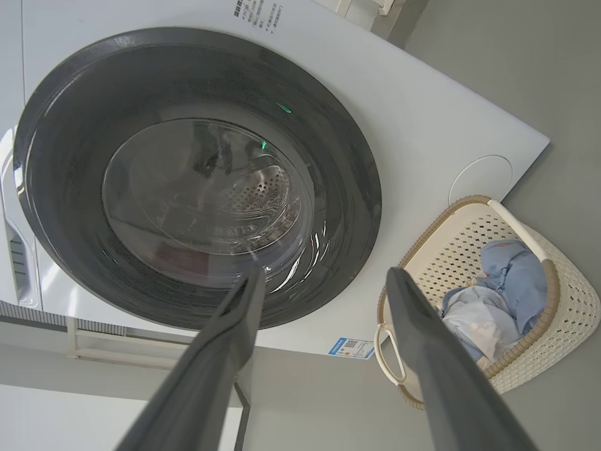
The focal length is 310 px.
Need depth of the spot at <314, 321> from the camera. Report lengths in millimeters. 622mm.
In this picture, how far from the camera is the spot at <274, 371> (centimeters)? 136.4cm.
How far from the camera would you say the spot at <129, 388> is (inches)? 62.7in.
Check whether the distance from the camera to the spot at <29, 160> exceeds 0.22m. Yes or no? Yes.
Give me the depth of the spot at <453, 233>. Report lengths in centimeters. 47.8cm.
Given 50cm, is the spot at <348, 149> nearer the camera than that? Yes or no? Yes.
